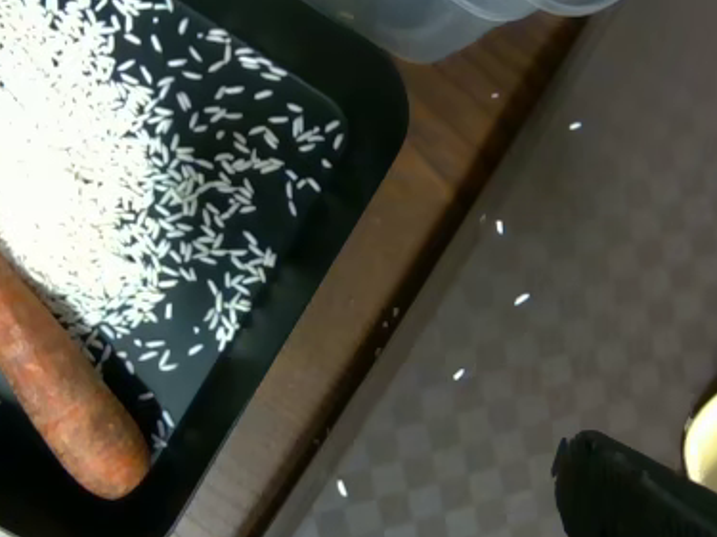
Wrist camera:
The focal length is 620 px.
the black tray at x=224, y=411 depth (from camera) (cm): 20.8
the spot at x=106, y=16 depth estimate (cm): 20.9
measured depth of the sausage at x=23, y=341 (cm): 18.8
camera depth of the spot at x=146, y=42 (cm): 21.4
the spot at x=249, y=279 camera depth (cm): 22.8
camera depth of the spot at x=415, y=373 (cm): 24.8
